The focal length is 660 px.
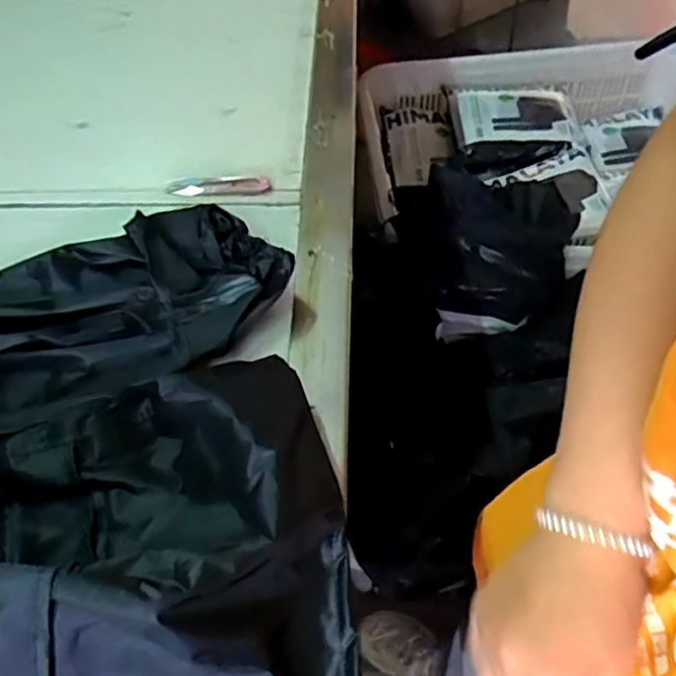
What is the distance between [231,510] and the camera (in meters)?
0.430

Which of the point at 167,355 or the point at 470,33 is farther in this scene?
the point at 470,33

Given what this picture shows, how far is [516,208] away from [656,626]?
2.816ft

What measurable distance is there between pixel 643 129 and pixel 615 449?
4.988 ft

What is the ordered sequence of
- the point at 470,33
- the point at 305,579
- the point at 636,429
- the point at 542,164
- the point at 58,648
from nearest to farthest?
1. the point at 636,429
2. the point at 58,648
3. the point at 305,579
4. the point at 542,164
5. the point at 470,33

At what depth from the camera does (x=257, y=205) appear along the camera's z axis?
63.8 cm

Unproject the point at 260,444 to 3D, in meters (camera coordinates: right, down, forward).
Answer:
(-0.052, 0.072, 0.438)

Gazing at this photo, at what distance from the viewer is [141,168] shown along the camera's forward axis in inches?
51.40

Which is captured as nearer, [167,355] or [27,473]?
[27,473]

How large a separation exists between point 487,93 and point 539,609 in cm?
138.7

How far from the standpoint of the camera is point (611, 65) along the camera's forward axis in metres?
1.553

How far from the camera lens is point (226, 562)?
1.268 feet

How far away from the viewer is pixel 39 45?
909mm

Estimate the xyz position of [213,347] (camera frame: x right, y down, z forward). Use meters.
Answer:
(-0.099, 0.008, 0.520)

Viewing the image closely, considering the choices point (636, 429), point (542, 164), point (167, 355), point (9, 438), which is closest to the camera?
point (636, 429)

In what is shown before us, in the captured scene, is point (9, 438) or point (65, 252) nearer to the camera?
point (9, 438)

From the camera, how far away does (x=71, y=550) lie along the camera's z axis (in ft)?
1.428

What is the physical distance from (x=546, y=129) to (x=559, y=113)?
60 millimetres

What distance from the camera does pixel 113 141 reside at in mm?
1190

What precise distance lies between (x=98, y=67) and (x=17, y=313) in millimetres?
574

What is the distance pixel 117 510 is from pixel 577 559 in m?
0.309

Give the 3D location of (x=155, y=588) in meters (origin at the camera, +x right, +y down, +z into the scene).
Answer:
(-0.104, 0.143, 0.370)

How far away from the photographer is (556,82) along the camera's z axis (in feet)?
5.021
